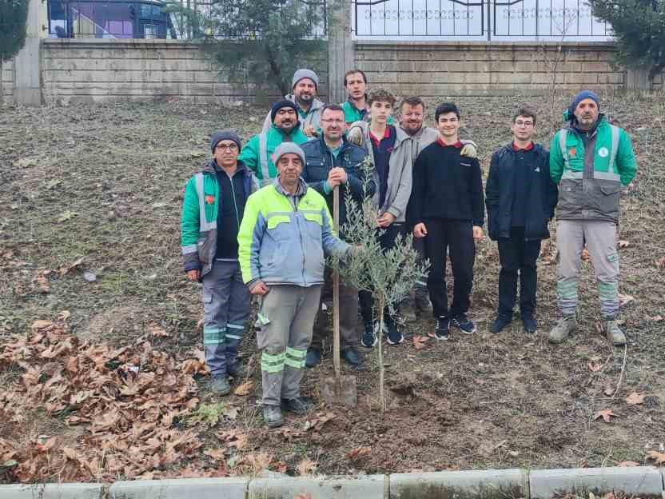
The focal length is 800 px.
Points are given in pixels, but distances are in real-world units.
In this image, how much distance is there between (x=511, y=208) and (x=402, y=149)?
3.39 ft

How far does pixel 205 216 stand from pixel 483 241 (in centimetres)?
346

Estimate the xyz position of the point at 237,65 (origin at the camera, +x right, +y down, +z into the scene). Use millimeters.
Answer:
(-1576, -3124, 14125)

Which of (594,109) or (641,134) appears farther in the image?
(641,134)

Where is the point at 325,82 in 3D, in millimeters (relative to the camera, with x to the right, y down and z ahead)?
(-101, -3078, 15071)

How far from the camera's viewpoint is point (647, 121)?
12095mm

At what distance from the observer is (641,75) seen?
47.5 feet

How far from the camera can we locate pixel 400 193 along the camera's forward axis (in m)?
6.57

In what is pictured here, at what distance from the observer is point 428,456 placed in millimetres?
5209

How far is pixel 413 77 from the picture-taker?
15122mm

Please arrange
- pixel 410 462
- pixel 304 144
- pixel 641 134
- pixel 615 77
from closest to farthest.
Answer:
pixel 410 462
pixel 304 144
pixel 641 134
pixel 615 77

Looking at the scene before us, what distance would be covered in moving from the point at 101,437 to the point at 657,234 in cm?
602

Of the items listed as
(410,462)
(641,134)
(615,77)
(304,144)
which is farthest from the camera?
(615,77)

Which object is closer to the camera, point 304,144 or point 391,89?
point 304,144

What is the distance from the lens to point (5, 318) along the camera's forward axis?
751cm

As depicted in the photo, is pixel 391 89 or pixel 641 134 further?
pixel 391 89

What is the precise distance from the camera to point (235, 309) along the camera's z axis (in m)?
6.50

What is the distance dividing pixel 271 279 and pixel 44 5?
494 inches

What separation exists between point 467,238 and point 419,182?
62 centimetres

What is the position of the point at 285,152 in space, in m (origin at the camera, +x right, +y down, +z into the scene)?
(-0.31, -0.67, 5.66)

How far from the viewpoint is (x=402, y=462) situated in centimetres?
514

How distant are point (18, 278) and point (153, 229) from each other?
1.46m

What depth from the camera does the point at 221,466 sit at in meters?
5.27
